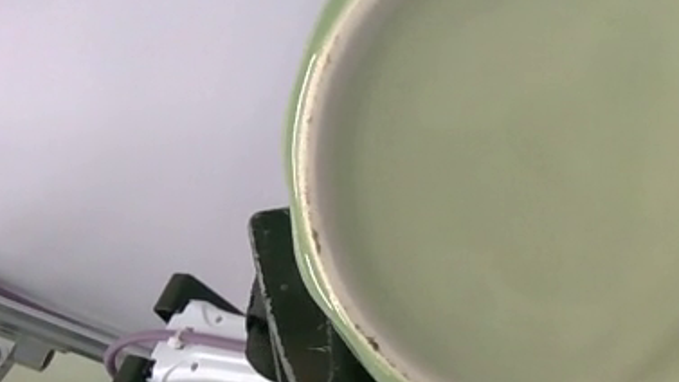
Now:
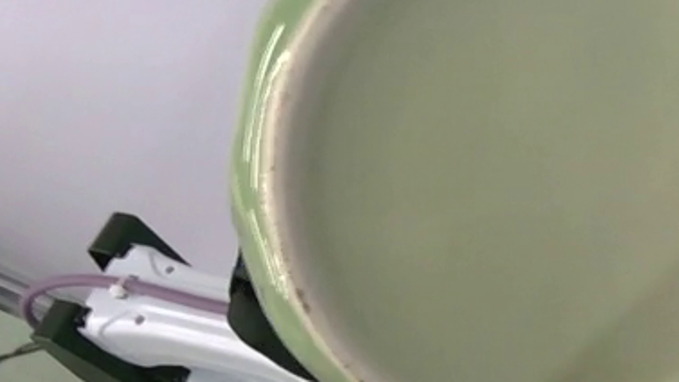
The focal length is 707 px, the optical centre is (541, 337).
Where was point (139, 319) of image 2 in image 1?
[194, 366]
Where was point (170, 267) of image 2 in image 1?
[219, 317]
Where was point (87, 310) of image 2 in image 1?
[152, 362]
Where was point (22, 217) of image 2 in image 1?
[111, 276]
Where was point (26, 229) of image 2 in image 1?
[114, 287]
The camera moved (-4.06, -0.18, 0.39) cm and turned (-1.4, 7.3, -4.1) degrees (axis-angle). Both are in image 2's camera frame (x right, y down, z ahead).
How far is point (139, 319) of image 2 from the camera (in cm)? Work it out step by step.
In image 1: (194, 366)
Lens distortion: small
Corrected for the turn = (194, 366) rotated by (1.4, -7.3, 4.1) degrees = (74, 320)
Disparity in x = 74 − 139 = -65 px
Pixels from centre = 74 − 541 = -467 px
Depth = (focal length × move right − pixels from centre × move ahead) ÷ disparity = (707 × (-4.06) − (-467) × 0.39) ÷ (-65) = (-2870.42 − (-182.13)) ÷ (-65) = -2688.29 ÷ (-65) = 41.4 cm
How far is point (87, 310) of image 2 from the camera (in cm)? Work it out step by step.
In image 1: (152, 362)
Lens distortion: small
Corrected for the turn = (152, 362) rotated by (1.4, -7.3, 4.1) degrees = (25, 312)
Disparity in x = 25 − 87 = -62 px
Pixels from centre = 25 − 541 = -516 px
Depth = (focal length × move right − pixels from centre × move ahead) ÷ disparity = (707 × (-4.06) − (-516) × 0.39) ÷ (-62) = (-2870.42 − (-201.24)) ÷ (-62) = -2669.18 ÷ (-62) = 43.1 cm
